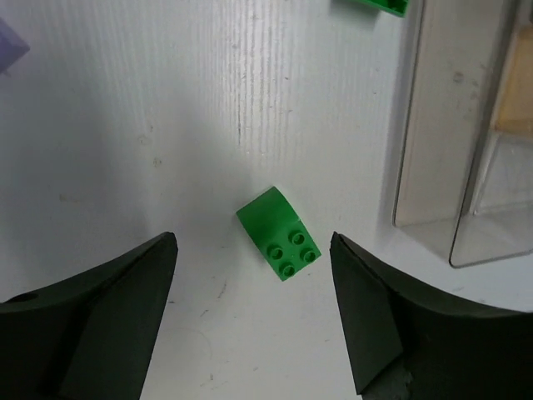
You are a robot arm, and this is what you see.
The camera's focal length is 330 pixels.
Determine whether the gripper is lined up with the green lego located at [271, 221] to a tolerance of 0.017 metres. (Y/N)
N
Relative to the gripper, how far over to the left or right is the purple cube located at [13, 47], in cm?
11.4 centimetres to the left
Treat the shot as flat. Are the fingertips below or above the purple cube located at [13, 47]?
below
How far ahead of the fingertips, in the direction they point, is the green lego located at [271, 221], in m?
around 0.038 metres
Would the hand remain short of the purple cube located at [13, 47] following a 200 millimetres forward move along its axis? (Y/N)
N
